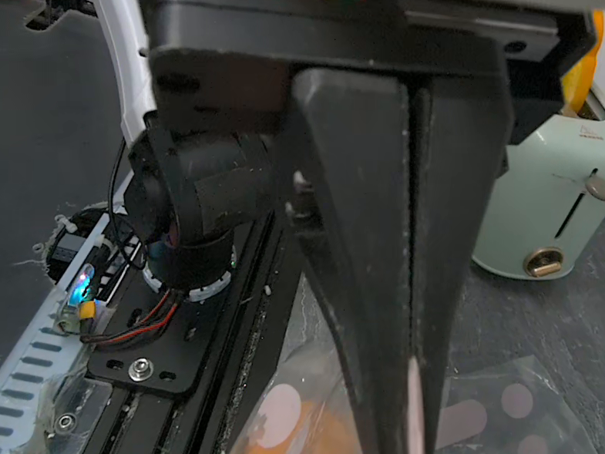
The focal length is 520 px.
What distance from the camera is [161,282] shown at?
0.42 metres

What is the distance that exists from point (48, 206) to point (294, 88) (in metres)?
0.43

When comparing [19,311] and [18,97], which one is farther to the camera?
[18,97]

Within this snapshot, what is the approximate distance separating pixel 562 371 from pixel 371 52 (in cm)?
44.3

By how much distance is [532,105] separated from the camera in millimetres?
126

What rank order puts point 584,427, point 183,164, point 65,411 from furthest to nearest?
1. point 584,427
2. point 65,411
3. point 183,164

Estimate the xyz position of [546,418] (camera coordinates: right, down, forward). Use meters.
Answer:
(0.203, 0.148, 0.402)

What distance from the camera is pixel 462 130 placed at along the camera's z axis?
0.330 ft

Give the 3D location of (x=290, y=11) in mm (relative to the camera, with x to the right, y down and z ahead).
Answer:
(-1, -37, 97)

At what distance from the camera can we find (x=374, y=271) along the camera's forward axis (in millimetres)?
100

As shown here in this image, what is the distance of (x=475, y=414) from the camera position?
404 mm

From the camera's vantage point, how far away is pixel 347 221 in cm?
9.8

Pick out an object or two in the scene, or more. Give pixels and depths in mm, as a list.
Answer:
- pink zip strip (415, 398): 102 mm

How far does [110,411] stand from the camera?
0.38 m

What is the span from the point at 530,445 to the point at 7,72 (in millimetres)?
579

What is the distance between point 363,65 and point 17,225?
0.43 metres

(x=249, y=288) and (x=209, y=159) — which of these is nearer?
(x=209, y=159)

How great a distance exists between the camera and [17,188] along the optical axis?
1.586 ft
